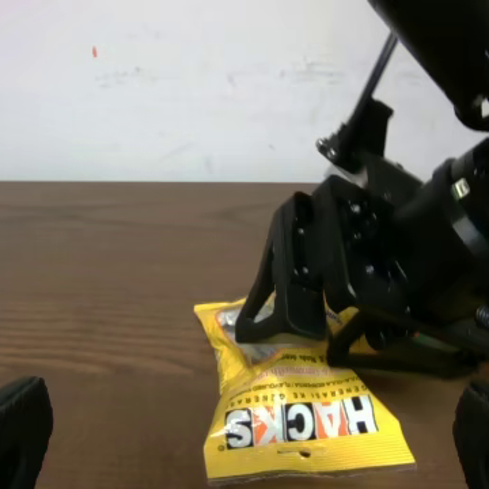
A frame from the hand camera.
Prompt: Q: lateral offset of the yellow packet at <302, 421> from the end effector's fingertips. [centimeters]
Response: It's 3.0 cm to the right.

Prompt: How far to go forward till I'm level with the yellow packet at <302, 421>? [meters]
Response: Around 0.105 m to go.

